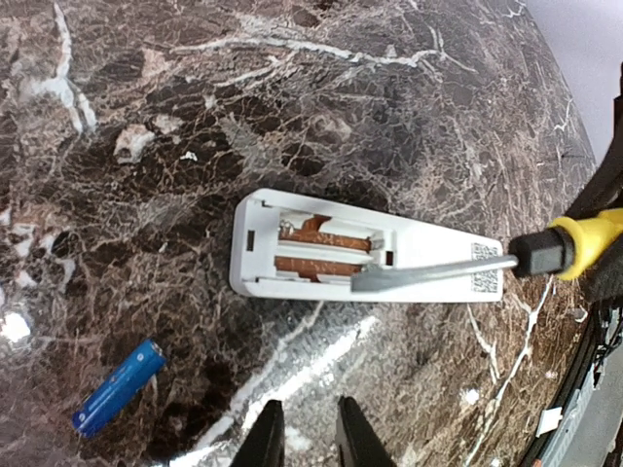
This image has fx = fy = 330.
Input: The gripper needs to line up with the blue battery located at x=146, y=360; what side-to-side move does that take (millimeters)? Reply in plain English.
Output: The lateral offset of the blue battery located at x=146, y=360 from the gripper fingertips is 53 mm left.
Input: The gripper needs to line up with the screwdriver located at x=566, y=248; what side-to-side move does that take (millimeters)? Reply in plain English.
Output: The lateral offset of the screwdriver located at x=566, y=248 from the gripper fingertips is 84 mm right.
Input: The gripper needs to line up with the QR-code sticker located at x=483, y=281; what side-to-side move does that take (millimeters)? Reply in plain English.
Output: The lateral offset of the QR-code sticker located at x=483, y=281 from the gripper fingertips is 91 mm right.
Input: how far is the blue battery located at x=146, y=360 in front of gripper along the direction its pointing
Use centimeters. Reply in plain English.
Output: The blue battery located at x=146, y=360 lies ahead of the gripper tips, along the gripper axis, by 0.7 cm.
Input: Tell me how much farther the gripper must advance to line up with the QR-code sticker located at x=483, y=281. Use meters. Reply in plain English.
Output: The approach depth from the fingertips to the QR-code sticker located at x=483, y=281 is about 0.071 m.
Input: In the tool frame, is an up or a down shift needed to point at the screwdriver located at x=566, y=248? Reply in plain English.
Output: In the tool frame, pointing straight at the screwdriver located at x=566, y=248 requires the gripper to move up.
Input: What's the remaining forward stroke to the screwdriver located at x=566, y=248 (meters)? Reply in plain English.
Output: For the fingertips to be even with the screwdriver located at x=566, y=248, the arm must advance 0.016 m.
